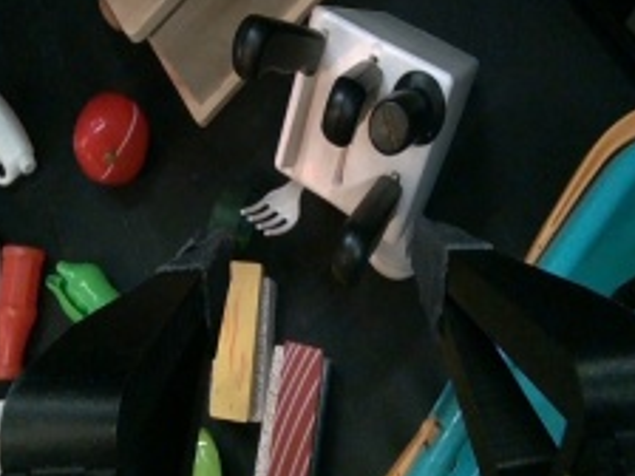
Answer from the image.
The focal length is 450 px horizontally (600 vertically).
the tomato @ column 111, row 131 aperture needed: 5.1 cm
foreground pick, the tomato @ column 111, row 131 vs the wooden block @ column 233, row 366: the wooden block
